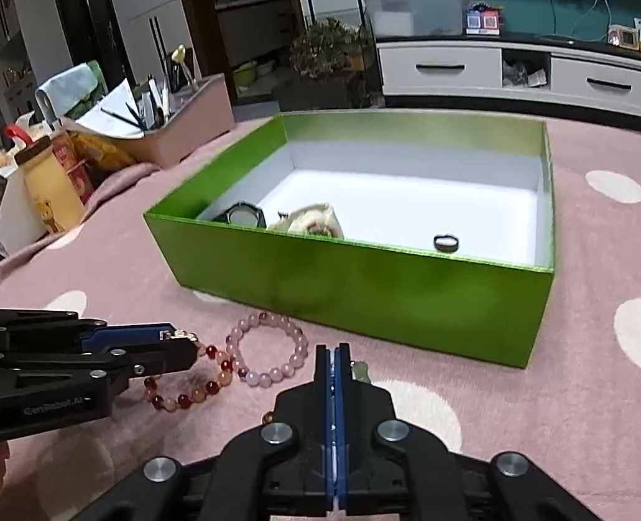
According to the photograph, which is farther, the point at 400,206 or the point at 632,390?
the point at 400,206

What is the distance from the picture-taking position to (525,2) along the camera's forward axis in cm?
142.7

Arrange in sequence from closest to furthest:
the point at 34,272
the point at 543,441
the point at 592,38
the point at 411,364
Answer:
the point at 543,441, the point at 411,364, the point at 34,272, the point at 592,38

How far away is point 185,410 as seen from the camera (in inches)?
8.47

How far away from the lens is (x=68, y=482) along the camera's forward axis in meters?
0.18

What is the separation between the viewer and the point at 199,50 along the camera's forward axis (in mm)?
2418

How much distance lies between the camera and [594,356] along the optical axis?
18.1 cm

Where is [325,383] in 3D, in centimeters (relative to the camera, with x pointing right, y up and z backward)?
(0.1, -3.5, -10.6)

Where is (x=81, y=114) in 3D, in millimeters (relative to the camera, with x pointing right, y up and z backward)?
(-498, 299, -639)

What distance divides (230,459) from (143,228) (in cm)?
40.3

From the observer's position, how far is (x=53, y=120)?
0.58 meters

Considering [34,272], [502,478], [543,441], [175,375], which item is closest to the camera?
[502,478]

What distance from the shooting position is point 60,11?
2.57 metres

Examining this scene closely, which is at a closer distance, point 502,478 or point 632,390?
point 502,478

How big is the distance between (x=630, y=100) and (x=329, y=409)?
6.575ft

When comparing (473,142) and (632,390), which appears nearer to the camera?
(632,390)

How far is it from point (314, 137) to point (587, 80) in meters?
1.67

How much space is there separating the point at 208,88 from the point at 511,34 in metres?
1.65

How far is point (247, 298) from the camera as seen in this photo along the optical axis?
273 millimetres

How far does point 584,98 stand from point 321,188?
170.5 centimetres

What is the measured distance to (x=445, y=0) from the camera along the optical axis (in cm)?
138.5

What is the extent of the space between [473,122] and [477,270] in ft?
0.67

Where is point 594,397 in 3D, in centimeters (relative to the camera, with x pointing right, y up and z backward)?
(15.0, -7.6, -16.2)
